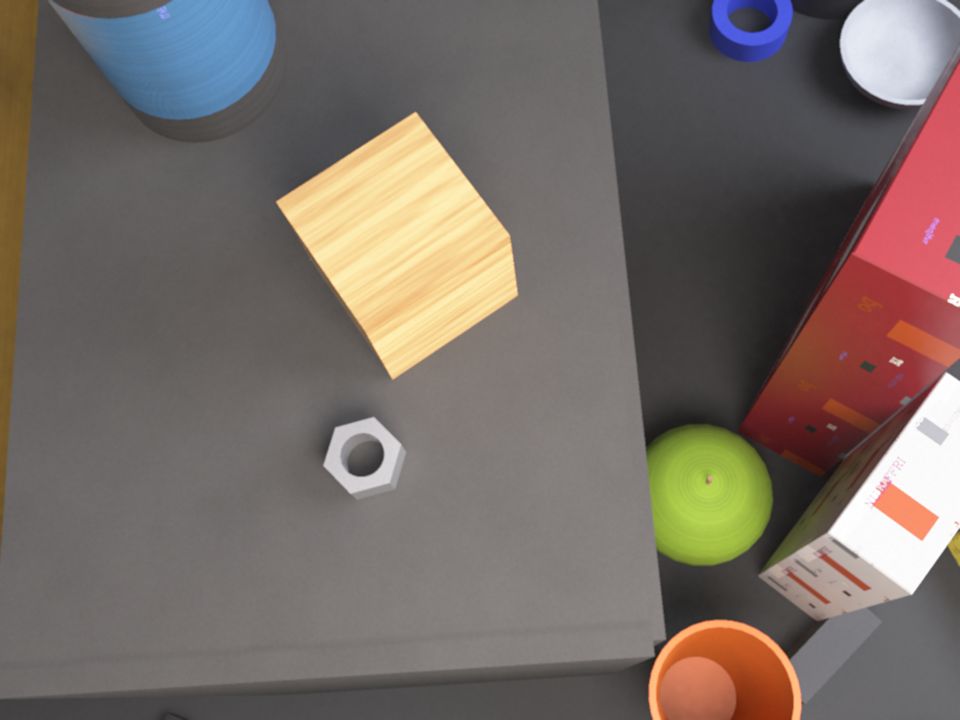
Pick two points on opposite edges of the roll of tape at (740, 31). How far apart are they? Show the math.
Physical span ≈ 4.8 cm
Edges: (709, 31), (787, 31)
Apparent span = 787 - 709 = 78 px
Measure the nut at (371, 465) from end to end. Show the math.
Physical span ≈ 2.4 cm
Edges: (335, 428), (394, 488)
Apparent span = sqrt((394 - 335)^2 + (488 - 428)^2) = 84 px
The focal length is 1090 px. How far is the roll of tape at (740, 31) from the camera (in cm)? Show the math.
Distance from the camera = focal length * physical span / apparent span = 1090 * 4.8 / 78 = 67.1 cm
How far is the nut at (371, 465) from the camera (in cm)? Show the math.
Distance from the camera = focal length * physical span / apparent span = 1090 * 2.4 / 84 = 31.1 cm
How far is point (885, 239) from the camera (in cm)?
37.6
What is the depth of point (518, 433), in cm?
31.1
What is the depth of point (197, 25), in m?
0.295
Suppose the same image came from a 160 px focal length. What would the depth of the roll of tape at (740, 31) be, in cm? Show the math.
Distance from the camera = focal length * physical span / apparent span = 160 * 4.8 / 78 = 9.8 cm
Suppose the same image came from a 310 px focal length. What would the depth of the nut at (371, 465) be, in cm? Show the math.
Distance from the camera = focal length * physical span / apparent span = 310 * 2.4 / 84 = 8.9 cm
